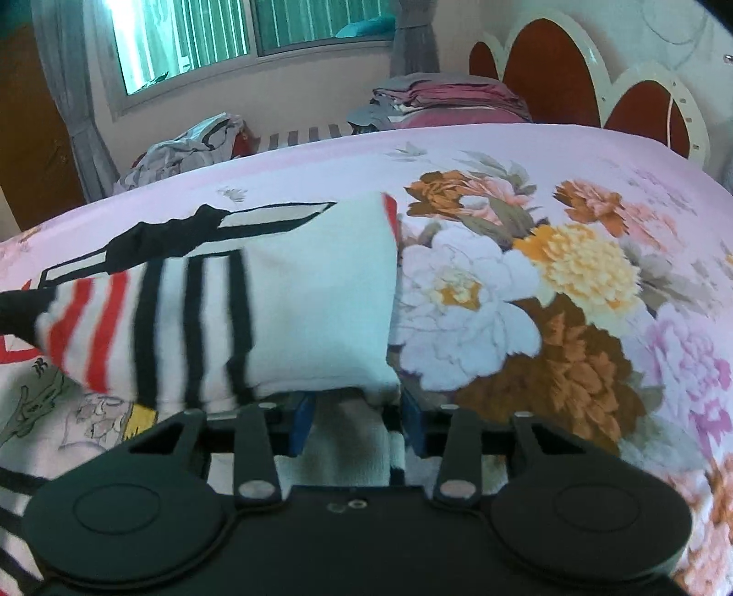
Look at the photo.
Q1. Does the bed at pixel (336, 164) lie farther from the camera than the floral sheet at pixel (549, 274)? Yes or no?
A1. Yes

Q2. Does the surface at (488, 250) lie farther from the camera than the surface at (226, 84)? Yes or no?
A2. No

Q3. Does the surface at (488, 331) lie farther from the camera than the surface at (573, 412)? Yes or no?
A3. Yes

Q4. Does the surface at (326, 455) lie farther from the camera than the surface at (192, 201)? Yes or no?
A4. No

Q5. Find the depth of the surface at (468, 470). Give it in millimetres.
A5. 61 millimetres

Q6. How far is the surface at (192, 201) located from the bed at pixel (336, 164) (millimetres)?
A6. 192 millimetres

